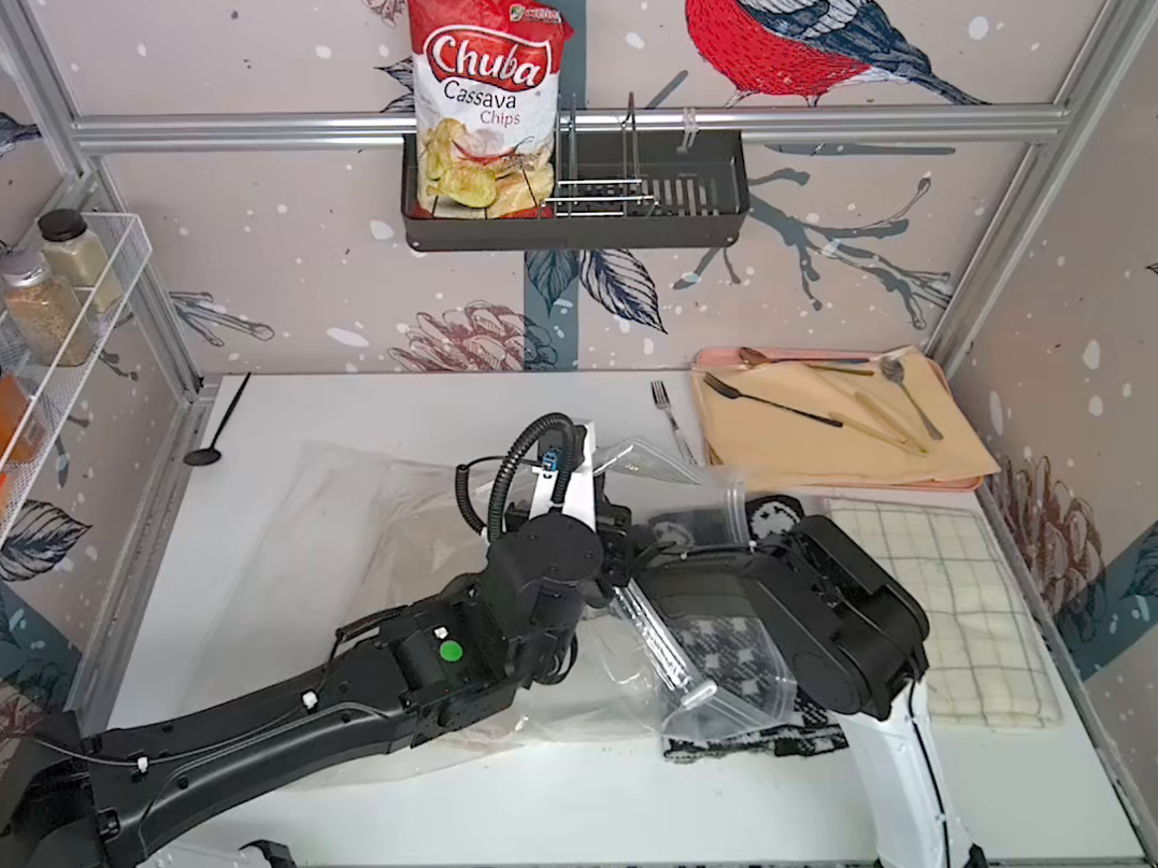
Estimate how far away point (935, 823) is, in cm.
62.3
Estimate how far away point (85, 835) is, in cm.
39.6
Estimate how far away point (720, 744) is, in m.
0.839
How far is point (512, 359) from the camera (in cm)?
127.2
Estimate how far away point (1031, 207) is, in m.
1.015
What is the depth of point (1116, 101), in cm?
90.1
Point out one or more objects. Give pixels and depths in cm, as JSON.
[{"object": "red Chuba chips bag", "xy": [486, 59], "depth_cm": 79.7}, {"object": "gold cutlery piece", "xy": [898, 435], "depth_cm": 115.1}, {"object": "silver spoon", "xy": [891, 368], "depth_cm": 121.9}, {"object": "pale green spice jar", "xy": [70, 250], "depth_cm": 81.8}, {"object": "black spoon at edge", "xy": [209, 457], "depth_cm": 114.2}, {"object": "silver fork", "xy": [660, 397], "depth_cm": 121.2}]
